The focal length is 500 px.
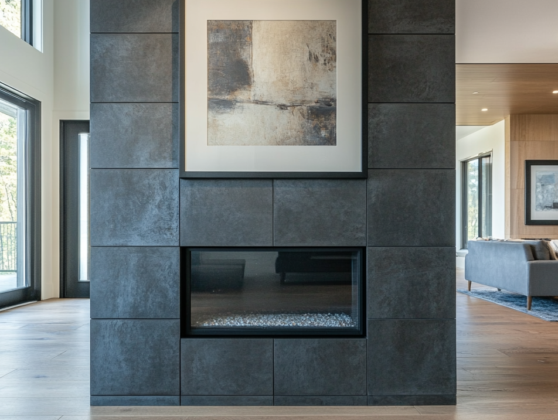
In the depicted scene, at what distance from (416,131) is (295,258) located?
81cm

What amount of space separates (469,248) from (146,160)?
5462 millimetres

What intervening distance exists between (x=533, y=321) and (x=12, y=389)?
164 inches

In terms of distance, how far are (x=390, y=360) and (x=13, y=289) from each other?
4494 millimetres

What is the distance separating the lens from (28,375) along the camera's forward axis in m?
2.77

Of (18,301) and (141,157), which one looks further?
(18,301)

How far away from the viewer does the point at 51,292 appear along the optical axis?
571 centimetres

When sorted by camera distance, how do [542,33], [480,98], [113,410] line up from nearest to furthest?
[113,410]
[542,33]
[480,98]

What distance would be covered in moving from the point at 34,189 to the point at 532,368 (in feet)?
16.6

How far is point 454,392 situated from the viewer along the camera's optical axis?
2.30m

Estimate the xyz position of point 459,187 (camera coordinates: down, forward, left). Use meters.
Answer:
(-0.50, 11.26, -4.09)

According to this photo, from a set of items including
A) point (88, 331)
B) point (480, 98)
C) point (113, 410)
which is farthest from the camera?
point (480, 98)

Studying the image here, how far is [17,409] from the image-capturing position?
2.25 metres

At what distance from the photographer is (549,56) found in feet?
17.8

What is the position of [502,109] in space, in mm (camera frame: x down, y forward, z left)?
(-1559, 7701, -3458)

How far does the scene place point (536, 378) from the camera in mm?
2713

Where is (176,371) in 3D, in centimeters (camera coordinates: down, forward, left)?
(74, 228, 47)

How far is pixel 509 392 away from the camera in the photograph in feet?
8.17

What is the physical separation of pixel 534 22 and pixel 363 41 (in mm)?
3179

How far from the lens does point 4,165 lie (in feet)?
16.8

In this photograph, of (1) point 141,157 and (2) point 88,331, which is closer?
(1) point 141,157

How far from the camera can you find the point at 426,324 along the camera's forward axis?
2.29 metres
